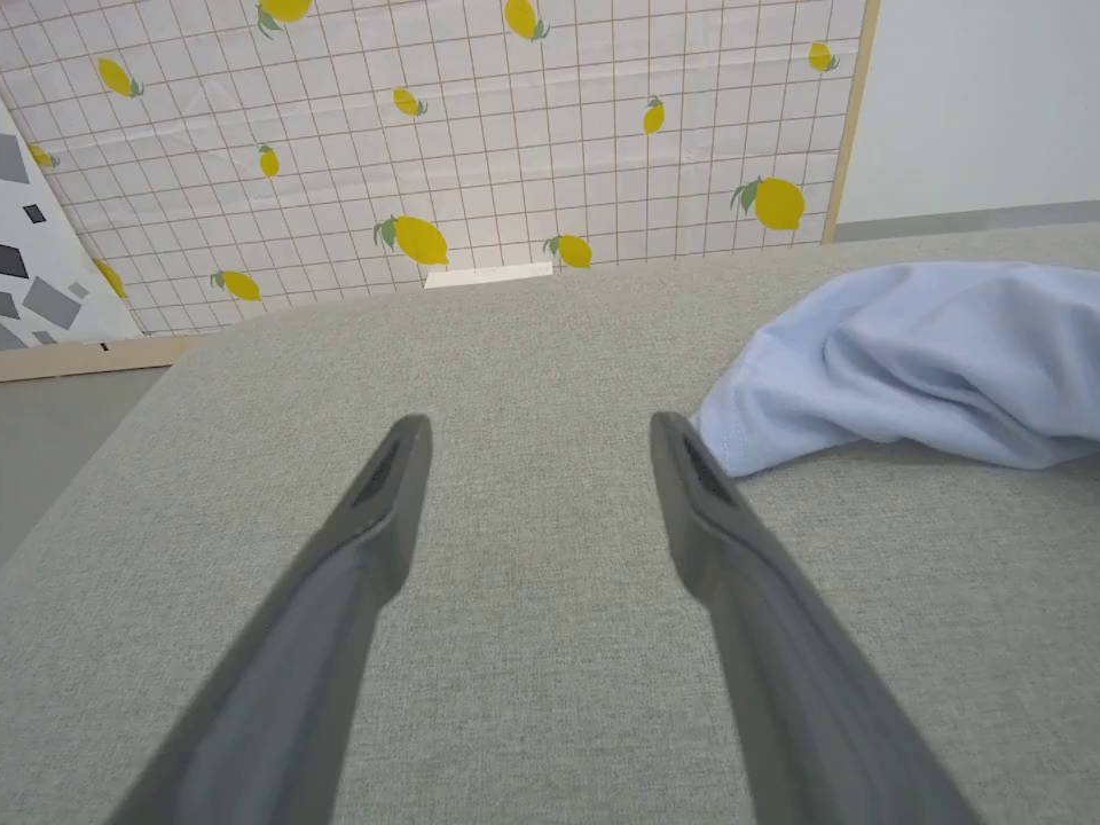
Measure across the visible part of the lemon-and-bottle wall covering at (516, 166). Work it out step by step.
Actual size ≈ 124.8 cm
Edge pixels: (41, 166), (835, 166)
Apparent size = 835 - 41 = 794 px
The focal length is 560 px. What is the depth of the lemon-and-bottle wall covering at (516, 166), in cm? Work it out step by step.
Depth = focal length × actual size / apparent size = 560 × 124.8 / 794 = 88.0 cm
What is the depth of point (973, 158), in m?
1.02
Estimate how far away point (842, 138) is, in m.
0.83
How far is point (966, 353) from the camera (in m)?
0.24
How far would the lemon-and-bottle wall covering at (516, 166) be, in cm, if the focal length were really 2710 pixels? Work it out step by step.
Depth = focal length × actual size / apparent size = 2710 × 124.8 / 794 = 426.0 cm
